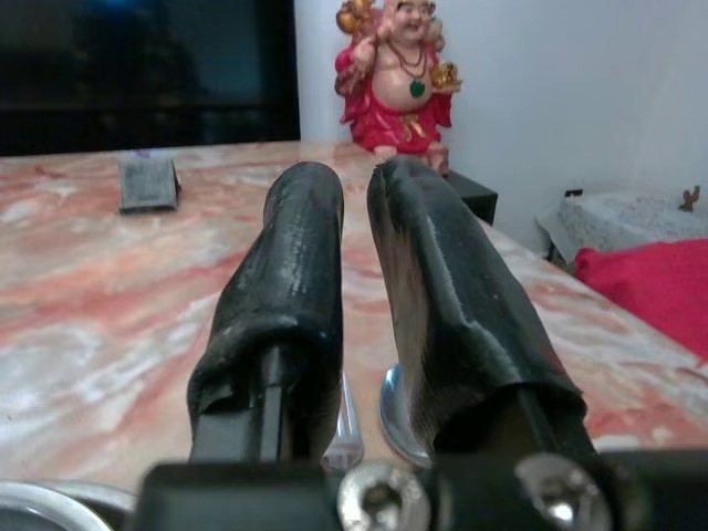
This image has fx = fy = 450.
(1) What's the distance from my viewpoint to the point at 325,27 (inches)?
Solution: Close to 45 in.
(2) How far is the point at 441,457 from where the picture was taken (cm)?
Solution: The depth is 7 cm.
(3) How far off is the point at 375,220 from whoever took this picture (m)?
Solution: It's 0.10 m away.
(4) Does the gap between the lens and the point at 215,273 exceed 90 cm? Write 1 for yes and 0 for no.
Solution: 0
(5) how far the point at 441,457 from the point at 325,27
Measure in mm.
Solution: Around 1244 mm, point to point.
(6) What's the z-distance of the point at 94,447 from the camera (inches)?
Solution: The depth is 9 in.
